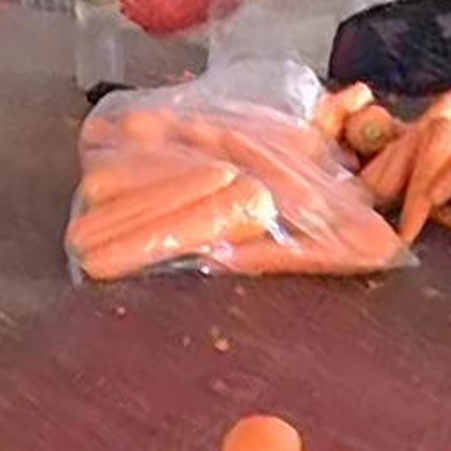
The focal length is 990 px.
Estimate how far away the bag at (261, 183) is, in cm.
114.9
